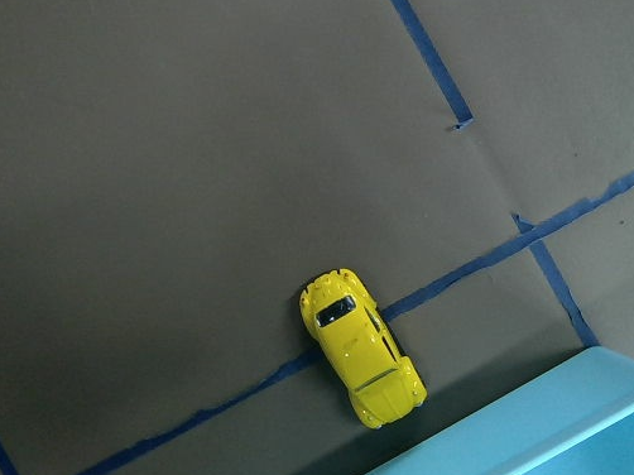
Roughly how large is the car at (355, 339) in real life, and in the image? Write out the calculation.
Physical size ≈ 10.5 cm
Edge pixels: (319, 277), (401, 417)
Apparent size = √((401 - 319)² + (417 - 277)²) = 162 px
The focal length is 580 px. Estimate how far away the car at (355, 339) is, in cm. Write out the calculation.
Depth = focal length × physical size / apparent size = 580 × 10.5 / 162 = 37.6 cm
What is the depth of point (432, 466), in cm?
36.4
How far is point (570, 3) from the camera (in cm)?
38.7
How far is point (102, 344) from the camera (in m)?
0.40
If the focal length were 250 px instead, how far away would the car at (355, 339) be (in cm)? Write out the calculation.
Depth = focal length × physical size / apparent size = 250 × 10.5 / 162 = 16.2 cm
